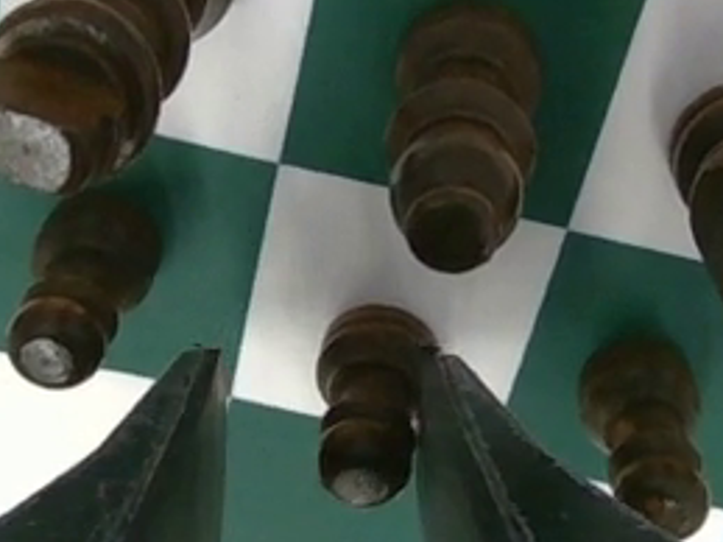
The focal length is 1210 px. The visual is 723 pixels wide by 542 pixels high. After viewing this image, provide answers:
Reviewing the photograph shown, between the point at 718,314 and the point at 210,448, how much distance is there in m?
0.069

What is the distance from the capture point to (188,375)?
0.133 metres

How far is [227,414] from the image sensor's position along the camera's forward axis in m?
0.154

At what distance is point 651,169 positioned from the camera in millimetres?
147

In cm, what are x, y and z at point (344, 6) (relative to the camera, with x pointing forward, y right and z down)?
(14.0, -0.2, -3.1)

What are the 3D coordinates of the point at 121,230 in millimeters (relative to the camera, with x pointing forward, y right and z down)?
(151, -30, -5)

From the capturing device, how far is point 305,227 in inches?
6.08

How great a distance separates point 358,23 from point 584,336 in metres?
0.051

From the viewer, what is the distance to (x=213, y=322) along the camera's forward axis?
163 mm

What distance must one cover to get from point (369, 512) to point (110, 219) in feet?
0.194

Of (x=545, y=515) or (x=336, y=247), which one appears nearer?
(x=545, y=515)

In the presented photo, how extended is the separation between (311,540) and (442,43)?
8.3 cm

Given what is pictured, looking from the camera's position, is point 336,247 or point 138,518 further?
point 336,247

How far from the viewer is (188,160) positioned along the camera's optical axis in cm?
15.1

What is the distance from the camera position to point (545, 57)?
141 millimetres

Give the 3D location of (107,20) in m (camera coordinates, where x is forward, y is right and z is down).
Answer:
(0.098, -0.021, -0.021)

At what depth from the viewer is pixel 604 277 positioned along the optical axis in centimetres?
15.5

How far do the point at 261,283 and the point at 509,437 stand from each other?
5.5 centimetres

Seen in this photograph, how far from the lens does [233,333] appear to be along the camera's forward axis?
163mm

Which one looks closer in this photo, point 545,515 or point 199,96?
point 545,515

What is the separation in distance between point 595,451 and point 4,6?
97 millimetres
